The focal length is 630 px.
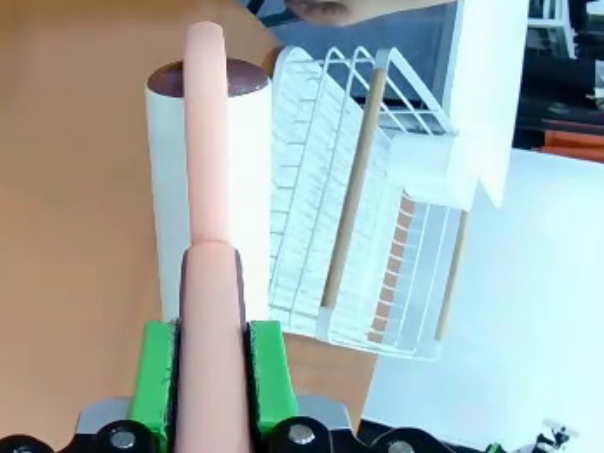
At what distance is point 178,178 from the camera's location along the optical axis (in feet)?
0.626

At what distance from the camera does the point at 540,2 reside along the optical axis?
3381 millimetres

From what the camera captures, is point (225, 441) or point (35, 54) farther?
point (35, 54)

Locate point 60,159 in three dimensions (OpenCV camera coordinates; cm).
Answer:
(-18.2, -5.0, 45.1)

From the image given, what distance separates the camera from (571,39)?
3508 millimetres

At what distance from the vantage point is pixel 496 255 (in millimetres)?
1700

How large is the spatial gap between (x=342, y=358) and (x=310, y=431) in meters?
0.865

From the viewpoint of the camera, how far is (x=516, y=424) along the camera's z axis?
5.161 ft

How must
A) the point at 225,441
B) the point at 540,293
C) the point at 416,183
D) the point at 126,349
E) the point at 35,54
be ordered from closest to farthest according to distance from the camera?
the point at 225,441
the point at 35,54
the point at 126,349
the point at 416,183
the point at 540,293

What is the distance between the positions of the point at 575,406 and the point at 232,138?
160.4 cm

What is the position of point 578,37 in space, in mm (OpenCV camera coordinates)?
(1809, -1164, 3681)

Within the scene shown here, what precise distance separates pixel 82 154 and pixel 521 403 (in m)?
1.446

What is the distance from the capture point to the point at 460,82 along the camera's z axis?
1120mm

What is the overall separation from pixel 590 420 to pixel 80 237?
4.789 ft

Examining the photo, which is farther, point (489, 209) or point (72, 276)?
point (489, 209)

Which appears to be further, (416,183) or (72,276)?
(416,183)

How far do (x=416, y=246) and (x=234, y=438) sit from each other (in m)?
1.009

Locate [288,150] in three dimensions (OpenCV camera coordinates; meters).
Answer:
(-0.015, -0.087, 0.724)

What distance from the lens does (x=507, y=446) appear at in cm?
156.6

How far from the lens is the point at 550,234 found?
64.66 inches

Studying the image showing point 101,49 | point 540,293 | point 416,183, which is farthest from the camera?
point 540,293

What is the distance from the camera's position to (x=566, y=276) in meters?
1.599

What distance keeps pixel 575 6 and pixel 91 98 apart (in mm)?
3925
